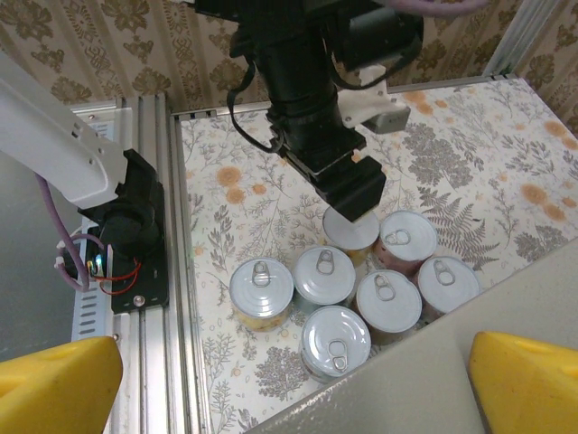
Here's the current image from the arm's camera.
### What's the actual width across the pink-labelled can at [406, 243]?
The estimated width of the pink-labelled can at [406, 243] is 70 millimetres.

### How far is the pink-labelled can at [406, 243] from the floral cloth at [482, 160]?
Straight-line distance, the pink-labelled can at [406, 243] to the floral cloth at [482, 160]: 277 millimetres.

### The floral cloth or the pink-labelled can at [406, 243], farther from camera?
Between the floral cloth and the pink-labelled can at [406, 243], the one lying at greater depth is the floral cloth.

